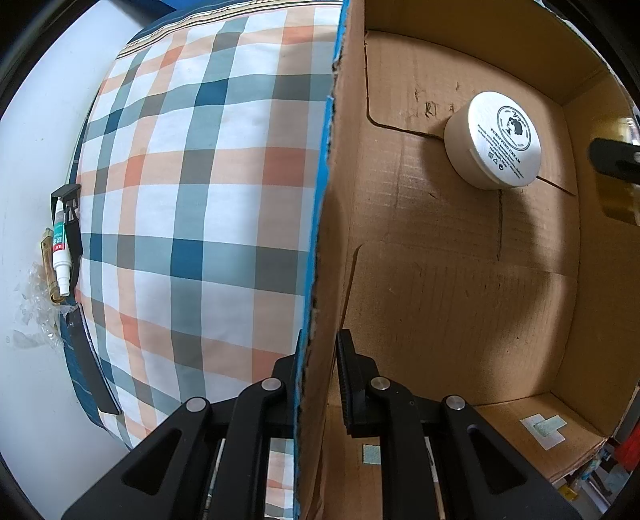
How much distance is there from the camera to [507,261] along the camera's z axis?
0.152 m

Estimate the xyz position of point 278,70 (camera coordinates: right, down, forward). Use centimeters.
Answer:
(-3.6, -17.1, 15.4)

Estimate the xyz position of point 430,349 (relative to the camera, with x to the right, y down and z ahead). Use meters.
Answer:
(0.077, 0.055, 0.156)

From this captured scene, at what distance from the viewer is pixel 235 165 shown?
16.3 cm

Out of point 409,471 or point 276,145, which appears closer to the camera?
point 409,471

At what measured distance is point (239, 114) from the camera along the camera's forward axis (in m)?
0.160

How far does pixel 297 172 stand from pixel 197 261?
9.9 centimetres

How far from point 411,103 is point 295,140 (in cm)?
9.4

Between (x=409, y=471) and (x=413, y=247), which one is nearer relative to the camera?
(x=409, y=471)

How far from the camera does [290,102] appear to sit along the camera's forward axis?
0.516 ft

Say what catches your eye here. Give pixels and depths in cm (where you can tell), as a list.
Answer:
- white cream jar (494, 140): 10.8 cm
- white tube (61, 248)

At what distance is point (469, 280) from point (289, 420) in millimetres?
149

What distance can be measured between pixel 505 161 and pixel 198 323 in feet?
0.813

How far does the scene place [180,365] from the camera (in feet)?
0.586

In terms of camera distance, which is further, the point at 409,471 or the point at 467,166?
the point at 467,166

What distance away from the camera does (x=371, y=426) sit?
2.50 inches

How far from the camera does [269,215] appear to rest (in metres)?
0.165

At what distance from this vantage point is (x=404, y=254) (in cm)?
15.3
